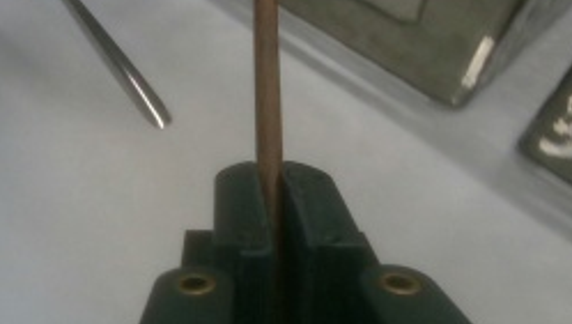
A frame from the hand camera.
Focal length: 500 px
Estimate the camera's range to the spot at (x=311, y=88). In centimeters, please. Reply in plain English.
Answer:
In camera coordinates, the spot at (x=311, y=88) has a depth of 25.4 cm.
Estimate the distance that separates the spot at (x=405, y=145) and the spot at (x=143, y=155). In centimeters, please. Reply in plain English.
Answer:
As the crow flies, the spot at (x=405, y=145) to the spot at (x=143, y=155) is 11.9 cm.
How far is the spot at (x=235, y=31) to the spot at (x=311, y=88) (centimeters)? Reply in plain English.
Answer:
Between the spot at (x=235, y=31) and the spot at (x=311, y=88), the distance is 5.9 cm.
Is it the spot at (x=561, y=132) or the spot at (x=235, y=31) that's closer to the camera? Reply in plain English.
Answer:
Of the spot at (x=561, y=132) and the spot at (x=235, y=31), the shallower in depth is the spot at (x=561, y=132).
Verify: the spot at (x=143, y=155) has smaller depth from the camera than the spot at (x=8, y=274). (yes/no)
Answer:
No.
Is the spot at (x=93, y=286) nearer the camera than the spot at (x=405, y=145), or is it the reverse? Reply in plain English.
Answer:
In the depth comparison of the spot at (x=93, y=286) and the spot at (x=405, y=145), the closer one is the spot at (x=93, y=286).
